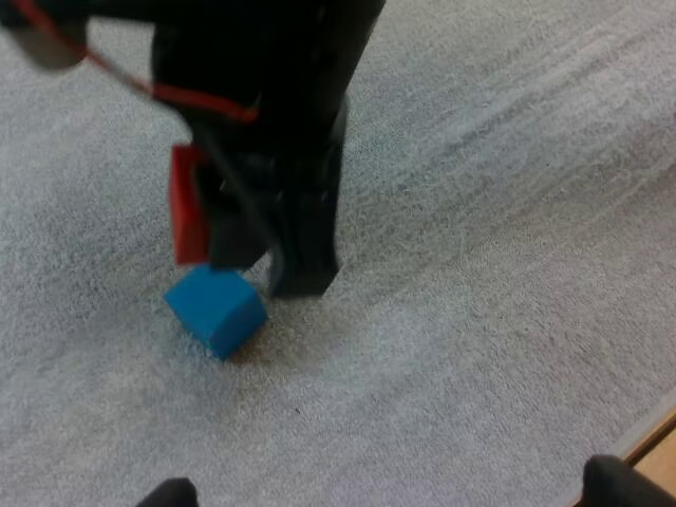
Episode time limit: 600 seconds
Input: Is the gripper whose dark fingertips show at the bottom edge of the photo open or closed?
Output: It is open, with its fingertips far apart.
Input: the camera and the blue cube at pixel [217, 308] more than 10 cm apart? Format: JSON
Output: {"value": true}
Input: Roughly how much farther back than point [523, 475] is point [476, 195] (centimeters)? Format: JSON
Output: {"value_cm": 6.8}
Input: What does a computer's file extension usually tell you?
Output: It usually tells you what type of file it is.
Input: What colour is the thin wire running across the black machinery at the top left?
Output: Orange-red
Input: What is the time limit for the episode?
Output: The time limit is 600 seconds.
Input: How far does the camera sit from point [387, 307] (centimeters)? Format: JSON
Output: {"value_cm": 31.2}
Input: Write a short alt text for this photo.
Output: Black robot part above a blue block
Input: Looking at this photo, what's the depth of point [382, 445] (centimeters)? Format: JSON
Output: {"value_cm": 28.1}
